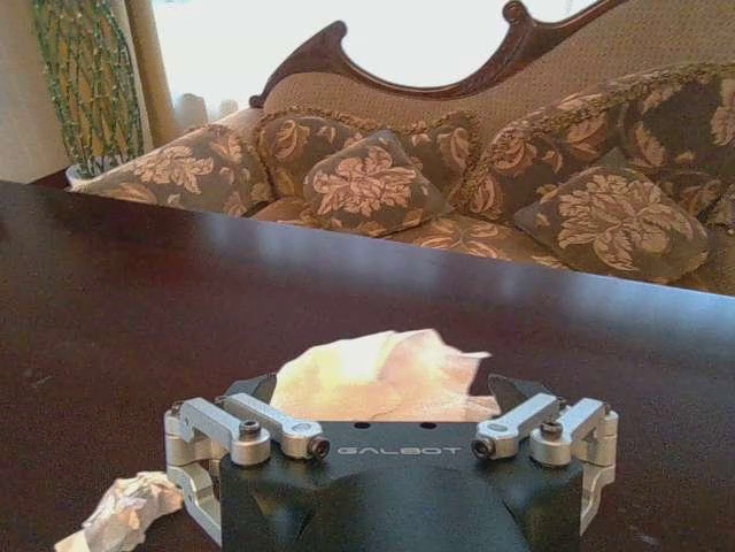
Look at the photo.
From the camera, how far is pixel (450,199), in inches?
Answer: About 54.1 in
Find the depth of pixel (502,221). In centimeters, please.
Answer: About 129.5 cm
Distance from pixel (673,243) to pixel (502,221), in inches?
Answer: About 16.5 in
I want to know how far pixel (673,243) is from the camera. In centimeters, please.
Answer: About 104.2 cm
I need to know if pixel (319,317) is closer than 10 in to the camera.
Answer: Nope
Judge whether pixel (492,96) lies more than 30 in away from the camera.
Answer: Yep
